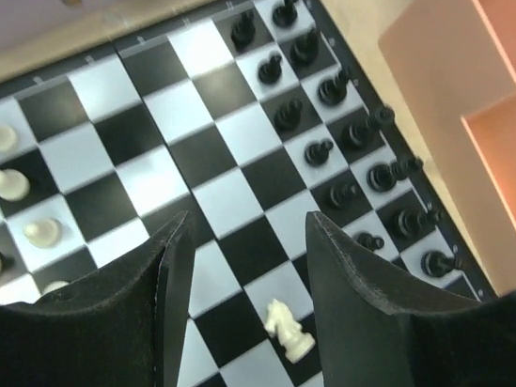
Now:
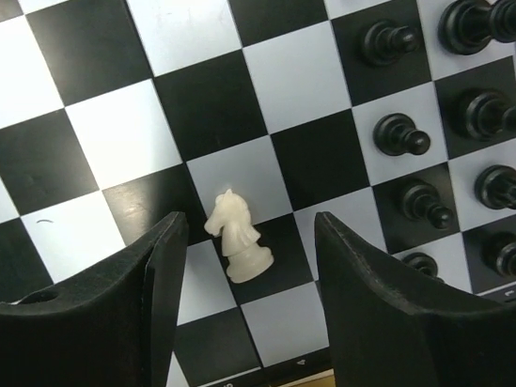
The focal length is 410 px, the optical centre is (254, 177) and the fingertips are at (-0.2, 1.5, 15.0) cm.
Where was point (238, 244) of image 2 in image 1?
[289, 332]
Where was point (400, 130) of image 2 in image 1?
[365, 238]
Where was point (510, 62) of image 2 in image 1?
[411, 190]
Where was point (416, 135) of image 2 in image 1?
[375, 239]
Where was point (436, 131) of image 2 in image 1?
[386, 237]
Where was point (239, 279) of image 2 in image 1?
[294, 359]
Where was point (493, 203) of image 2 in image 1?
[436, 273]
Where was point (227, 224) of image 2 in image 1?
[279, 322]
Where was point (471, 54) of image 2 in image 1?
[389, 191]
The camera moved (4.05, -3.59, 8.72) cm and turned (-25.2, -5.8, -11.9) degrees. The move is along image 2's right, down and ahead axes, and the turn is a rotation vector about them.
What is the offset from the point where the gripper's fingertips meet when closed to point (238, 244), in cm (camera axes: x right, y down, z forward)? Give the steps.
Same point in image 1: (289, 332)
Lens distortion: small
Without the rotation = (289, 332) rotated by (25.2, 5.8, 11.9) degrees = (315, 154)
Shift in y = 154 - 244 = -90 px
Pixels from centre = 154 - 177 = -23 px
Depth = (focal length × move down - pixels from centre × move ahead) / shift = (410 × (-3.59) - (-23) × 8.72) / (-90) = (-1471.9 - (-200.56)) / (-90) = -1271.34 / (-90) = 14.1 cm
Right of the camera = (x - centre x) × depth / focal length = (238 - 254) × 14.1 / 410 = -0.6 cm
Down from the camera = (y - centre y) × depth / focal length = (244 - 177) × 14.1 / 410 = 2.3 cm
From the fingertips = (right, down, depth) - fingertips = (-0.6, 2.3, 14.1) - (-0.2, 1.5, 15.0) = (-0.4, 0.8, -0.9) cm
If I closed now, would that point be between the fingertips? yes
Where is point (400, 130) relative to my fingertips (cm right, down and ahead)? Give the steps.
Same point in image 1: (365, 238)
Lens distortion: small
Without the rotation = (365, 238) rotated by (25.2, 5.8, 11.9) degrees = (418, 82)
Shift in y = 82 - 130 = -48 px
Pixels from centre = 82 - 177 = -95 px
Depth = (focal length × move down - pixels from centre × move ahead) / shift = (410 × (-3.59) - (-95) × 8.72) / (-48) = (-1471.9 - (-828.4)) / (-48) = -643.5 / (-48) = 13.4 cm
Right of the camera = (x - centre x) × depth / focal length = (400 - 254) × 13.4 / 410 = 4.8 cm
Down from the camera = (y - centre y) × depth / focal length = (130 - 177) × 13.4 / 410 = -1.5 cm
From the fingertips = (right, down, depth) - fingertips = (4.8, -1.5, 13.4) - (-0.2, 1.5, 15.0) = (5.0, -3.0, -1.6) cm
If I closed now, would that point be between the fingertips? no
